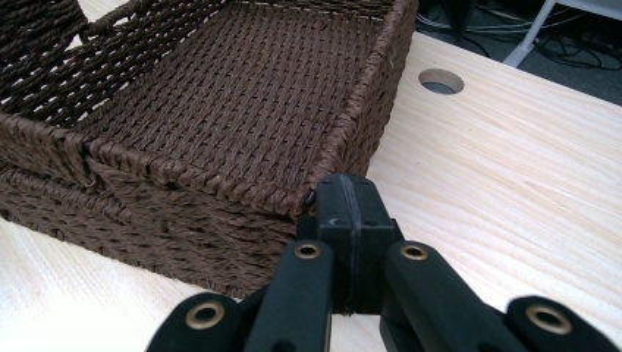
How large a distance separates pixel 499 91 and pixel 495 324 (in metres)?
0.363

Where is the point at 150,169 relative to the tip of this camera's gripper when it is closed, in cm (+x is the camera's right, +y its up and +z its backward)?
(-7.1, 0.9, -1.1)

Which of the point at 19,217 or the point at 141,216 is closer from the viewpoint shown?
the point at 141,216

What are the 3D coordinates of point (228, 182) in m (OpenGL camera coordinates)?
(-0.031, -0.003, -0.120)

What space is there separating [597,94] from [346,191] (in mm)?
1967

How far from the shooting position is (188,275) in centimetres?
19.3

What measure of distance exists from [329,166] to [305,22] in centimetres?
35.9

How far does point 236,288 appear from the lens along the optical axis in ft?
0.608

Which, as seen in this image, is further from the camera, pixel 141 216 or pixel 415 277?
pixel 141 216

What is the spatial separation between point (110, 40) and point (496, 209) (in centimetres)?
36.3

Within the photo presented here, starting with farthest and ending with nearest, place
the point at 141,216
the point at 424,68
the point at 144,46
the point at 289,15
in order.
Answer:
1. the point at 289,15
2. the point at 424,68
3. the point at 144,46
4. the point at 141,216

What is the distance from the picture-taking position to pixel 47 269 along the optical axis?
0.208 meters

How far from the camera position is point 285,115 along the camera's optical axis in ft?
0.992

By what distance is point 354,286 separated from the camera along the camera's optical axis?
78 millimetres

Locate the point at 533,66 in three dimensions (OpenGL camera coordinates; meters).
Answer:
(1.138, 0.558, -1.617)

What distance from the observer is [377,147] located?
28.5 centimetres

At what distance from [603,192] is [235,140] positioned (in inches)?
12.21

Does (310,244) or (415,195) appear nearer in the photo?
(310,244)

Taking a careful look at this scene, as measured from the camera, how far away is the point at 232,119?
0.297 m

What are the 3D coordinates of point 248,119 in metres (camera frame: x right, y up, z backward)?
(-0.057, 0.052, -0.297)

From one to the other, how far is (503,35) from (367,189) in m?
2.167

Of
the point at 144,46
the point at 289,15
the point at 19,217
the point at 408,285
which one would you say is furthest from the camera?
the point at 289,15

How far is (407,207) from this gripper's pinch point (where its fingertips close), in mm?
150

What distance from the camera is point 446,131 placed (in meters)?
0.303

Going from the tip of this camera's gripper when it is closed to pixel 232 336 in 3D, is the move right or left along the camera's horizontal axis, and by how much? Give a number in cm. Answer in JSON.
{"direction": "left", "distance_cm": 2.2}

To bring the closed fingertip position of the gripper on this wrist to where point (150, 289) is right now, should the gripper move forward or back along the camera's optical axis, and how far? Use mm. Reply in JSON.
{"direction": "forward", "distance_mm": 89}

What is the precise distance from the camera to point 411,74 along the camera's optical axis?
1.188ft
